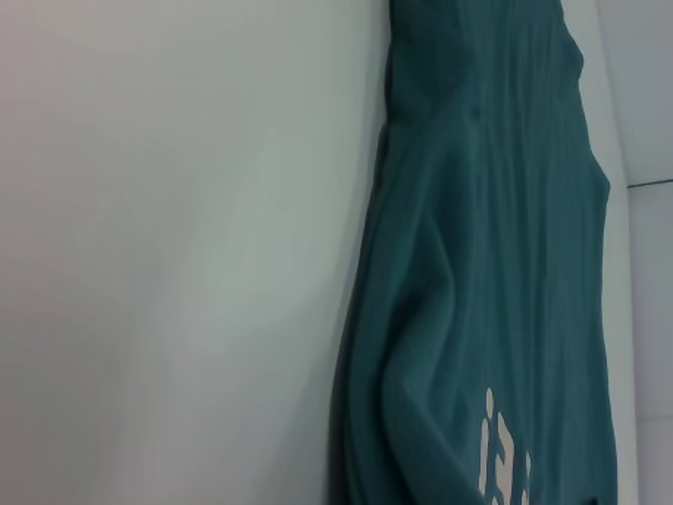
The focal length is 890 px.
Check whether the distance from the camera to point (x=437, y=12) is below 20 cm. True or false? false
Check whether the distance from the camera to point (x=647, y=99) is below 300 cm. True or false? true
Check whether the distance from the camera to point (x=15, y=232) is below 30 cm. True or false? true
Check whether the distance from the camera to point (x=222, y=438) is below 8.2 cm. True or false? false
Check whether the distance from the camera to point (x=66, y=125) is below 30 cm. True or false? true
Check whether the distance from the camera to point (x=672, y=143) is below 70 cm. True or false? false
